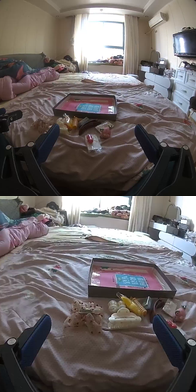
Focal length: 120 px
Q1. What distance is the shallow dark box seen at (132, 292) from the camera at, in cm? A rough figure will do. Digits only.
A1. 36

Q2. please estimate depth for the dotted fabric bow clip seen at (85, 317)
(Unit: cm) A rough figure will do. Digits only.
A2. 26

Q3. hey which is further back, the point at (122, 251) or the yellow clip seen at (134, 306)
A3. point at (122, 251)

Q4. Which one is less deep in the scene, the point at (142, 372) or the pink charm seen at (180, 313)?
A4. point at (142, 372)

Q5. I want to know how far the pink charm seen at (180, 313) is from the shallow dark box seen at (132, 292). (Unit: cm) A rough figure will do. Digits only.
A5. 16

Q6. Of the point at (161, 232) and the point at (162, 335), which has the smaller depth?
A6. point at (162, 335)

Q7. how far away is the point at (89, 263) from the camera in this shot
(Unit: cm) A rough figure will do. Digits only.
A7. 58

